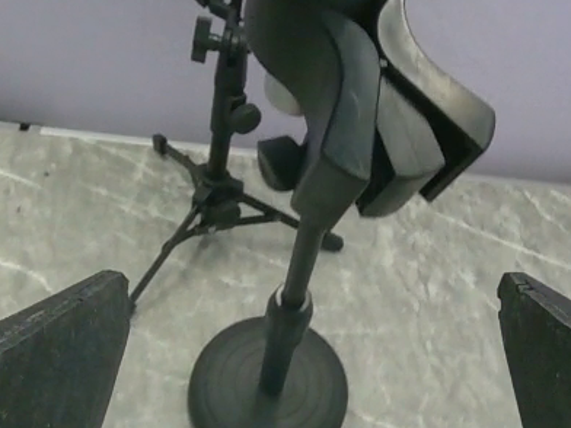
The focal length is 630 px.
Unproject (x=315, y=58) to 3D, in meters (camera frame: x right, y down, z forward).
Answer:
(0.009, -0.044, 0.181)

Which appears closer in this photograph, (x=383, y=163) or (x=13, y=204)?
(x=383, y=163)

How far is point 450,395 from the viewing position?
48.0 centimetres

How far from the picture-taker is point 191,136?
2.128 ft

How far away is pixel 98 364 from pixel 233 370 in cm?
31.6

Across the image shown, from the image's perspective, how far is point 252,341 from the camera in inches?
18.01

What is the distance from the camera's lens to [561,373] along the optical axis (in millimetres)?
106

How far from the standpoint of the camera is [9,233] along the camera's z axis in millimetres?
506

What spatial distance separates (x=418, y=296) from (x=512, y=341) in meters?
0.407

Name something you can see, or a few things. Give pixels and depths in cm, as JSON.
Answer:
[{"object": "small tripod", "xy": [216, 155], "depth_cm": 46.2}]

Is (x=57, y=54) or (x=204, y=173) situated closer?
(x=204, y=173)

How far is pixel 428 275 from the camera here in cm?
55.3

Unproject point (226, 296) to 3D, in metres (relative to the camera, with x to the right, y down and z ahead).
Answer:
(-0.045, 0.065, 0.502)

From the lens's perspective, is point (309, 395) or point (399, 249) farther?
point (399, 249)

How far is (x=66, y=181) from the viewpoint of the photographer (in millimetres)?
550

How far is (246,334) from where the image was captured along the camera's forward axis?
46.3 cm

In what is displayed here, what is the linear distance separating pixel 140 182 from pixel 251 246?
4.51 inches

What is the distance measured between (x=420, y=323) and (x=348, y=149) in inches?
15.20
